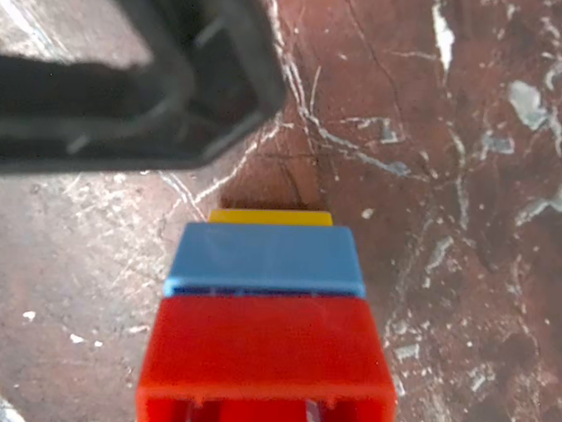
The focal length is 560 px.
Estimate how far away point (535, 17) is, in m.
0.13
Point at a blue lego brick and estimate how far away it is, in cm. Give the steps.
Position in the image: (235, 258)
Endpoints: (174, 259), (358, 260)
Size in pixels = sqrt((358 - 174)^2 + (260 - 259)^2) = 184 px
True size ≈ 3.0 cm
Distance = focal length * true size / size in pixels = 560 * 3.0 / 184 = 9.1 cm
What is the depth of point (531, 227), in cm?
15.1
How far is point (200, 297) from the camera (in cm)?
8.3
